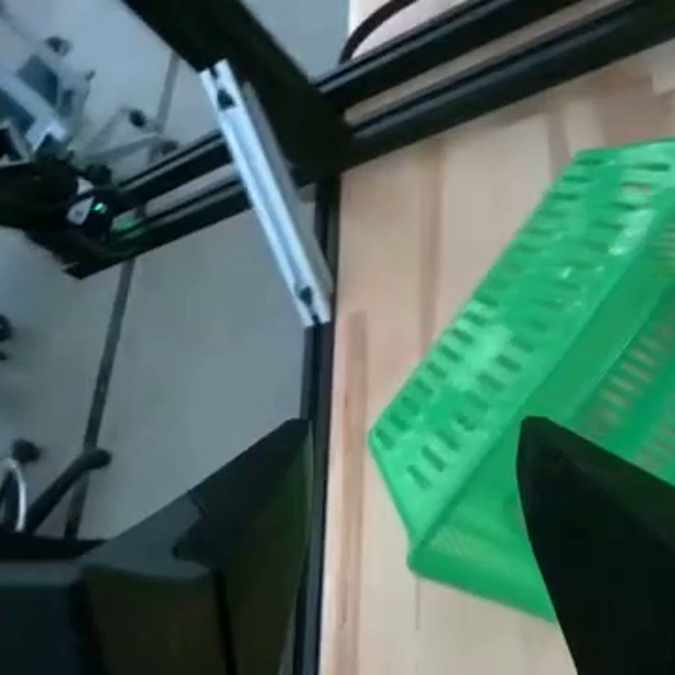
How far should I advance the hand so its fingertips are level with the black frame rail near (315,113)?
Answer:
That'd be 28.9 centimeters.
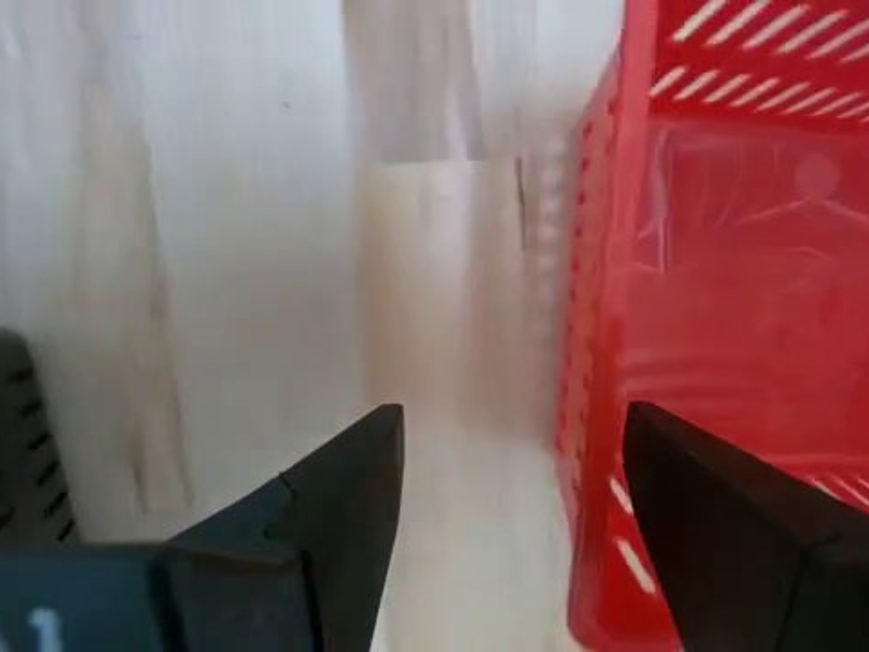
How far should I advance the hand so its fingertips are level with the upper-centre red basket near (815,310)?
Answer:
That'd be 5.5 centimeters.
